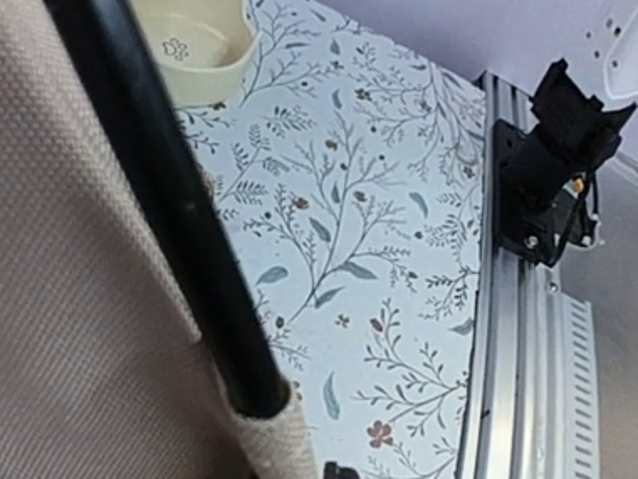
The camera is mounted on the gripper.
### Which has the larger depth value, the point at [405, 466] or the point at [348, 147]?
point at [348, 147]

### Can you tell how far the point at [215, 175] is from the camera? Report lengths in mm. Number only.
412

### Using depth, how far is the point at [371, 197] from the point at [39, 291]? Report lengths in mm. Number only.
397

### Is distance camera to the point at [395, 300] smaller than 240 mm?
No

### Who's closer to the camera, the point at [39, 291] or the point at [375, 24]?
point at [39, 291]

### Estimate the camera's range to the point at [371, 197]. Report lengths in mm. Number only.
464

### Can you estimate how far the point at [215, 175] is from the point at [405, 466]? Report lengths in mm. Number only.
240

